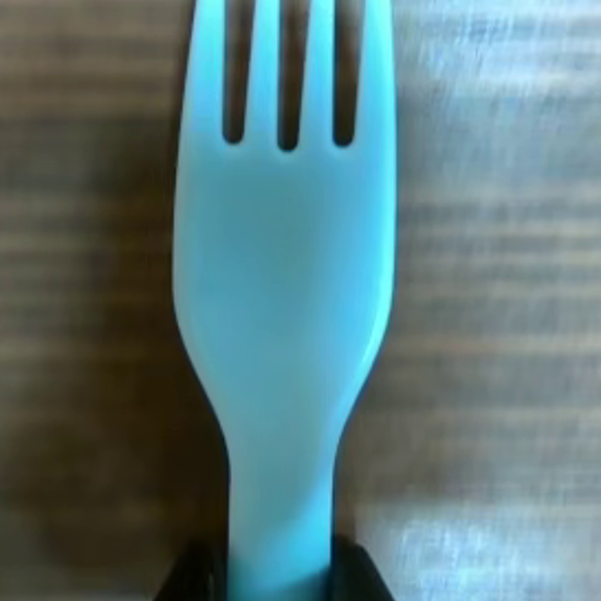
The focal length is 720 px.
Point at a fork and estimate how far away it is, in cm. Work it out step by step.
Pixel: (287, 214)
Edge pixels: (177, 317), (386, 317)
Size in the image = 386 - 177 = 209 px
True size ≈ 2.4 cm
Depth = focal length × true size / size in the image = 720 × 2.4 / 209 = 8.3 cm
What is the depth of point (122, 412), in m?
0.092
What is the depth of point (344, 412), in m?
0.084
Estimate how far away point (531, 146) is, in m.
0.083
